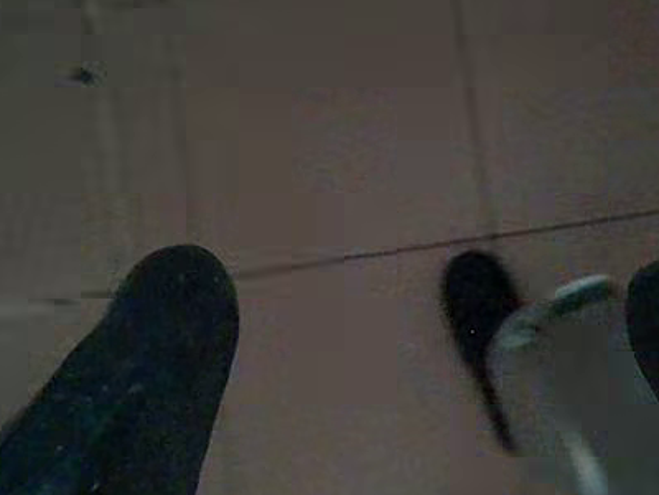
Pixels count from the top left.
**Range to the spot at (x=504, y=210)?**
Roughly 62.1 centimeters.

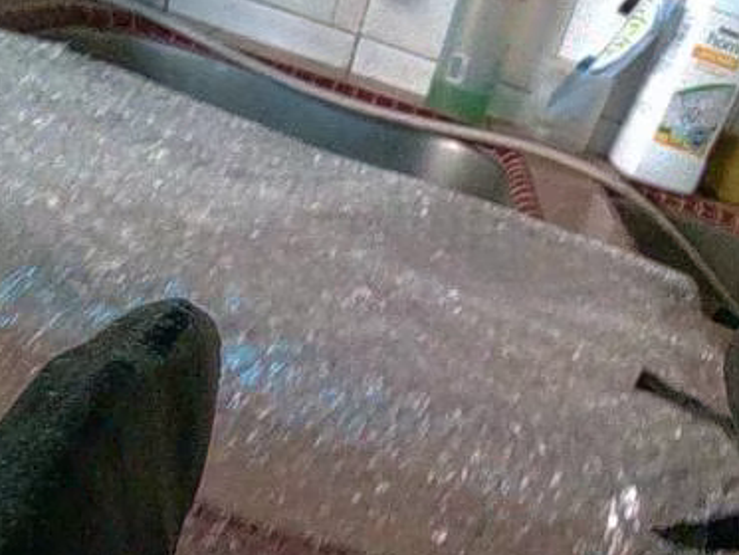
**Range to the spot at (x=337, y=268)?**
Roughly 30.7 centimeters.

